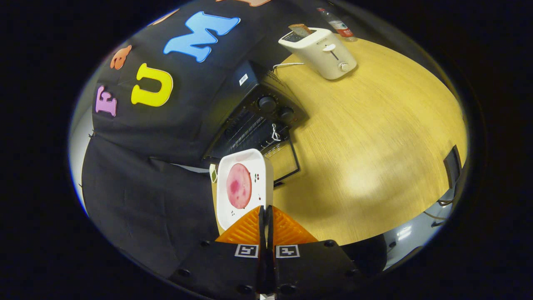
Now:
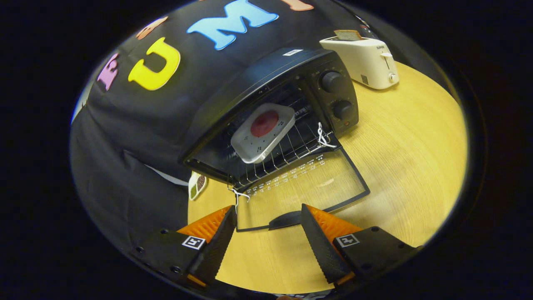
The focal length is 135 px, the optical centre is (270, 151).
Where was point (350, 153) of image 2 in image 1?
[301, 140]
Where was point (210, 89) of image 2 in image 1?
[207, 95]
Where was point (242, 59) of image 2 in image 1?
[224, 65]
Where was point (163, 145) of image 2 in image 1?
[182, 144]
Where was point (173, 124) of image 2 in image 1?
[186, 127]
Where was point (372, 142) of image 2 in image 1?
[318, 130]
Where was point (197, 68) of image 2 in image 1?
[190, 81]
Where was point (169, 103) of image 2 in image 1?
[178, 112]
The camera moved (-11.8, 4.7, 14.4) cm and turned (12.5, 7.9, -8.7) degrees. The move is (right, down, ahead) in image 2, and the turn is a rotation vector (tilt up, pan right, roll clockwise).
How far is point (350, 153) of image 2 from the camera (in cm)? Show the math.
Match in image 1: (301, 140)
Lens distortion: too large to triangulate
Depth ≈ 22.5 cm
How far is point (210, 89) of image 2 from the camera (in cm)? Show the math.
Match in image 1: (207, 95)
Lens distortion: too large to triangulate
Depth ≈ 51.8 cm
